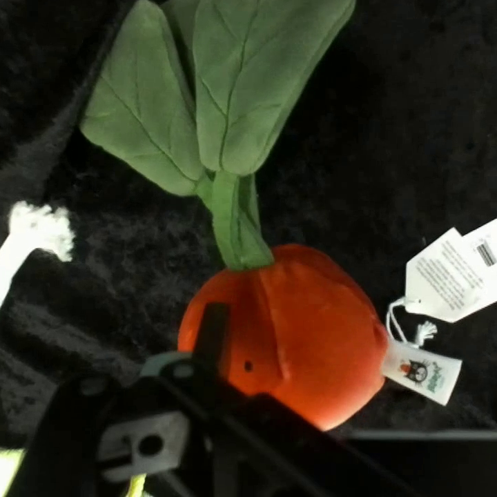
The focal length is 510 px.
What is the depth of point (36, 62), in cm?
23.2
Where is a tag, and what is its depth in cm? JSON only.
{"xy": [443, 271], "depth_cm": 22.7}
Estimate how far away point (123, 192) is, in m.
0.238
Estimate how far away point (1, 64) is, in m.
0.234
